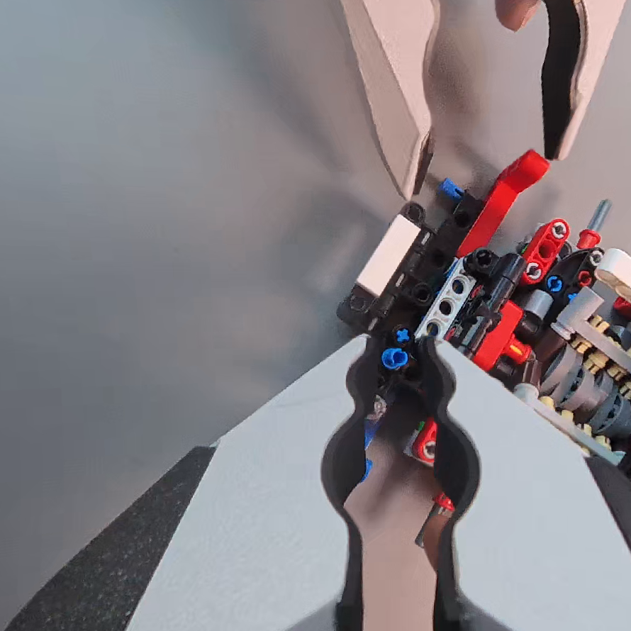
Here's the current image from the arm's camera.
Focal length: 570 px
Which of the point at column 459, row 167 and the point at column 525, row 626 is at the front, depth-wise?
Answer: point at column 525, row 626
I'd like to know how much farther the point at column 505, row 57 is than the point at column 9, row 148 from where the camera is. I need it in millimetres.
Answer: 29
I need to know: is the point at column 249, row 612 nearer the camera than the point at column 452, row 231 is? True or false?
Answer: True.
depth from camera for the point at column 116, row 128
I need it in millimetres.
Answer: 187
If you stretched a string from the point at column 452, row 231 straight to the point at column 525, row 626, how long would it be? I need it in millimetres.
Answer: 140
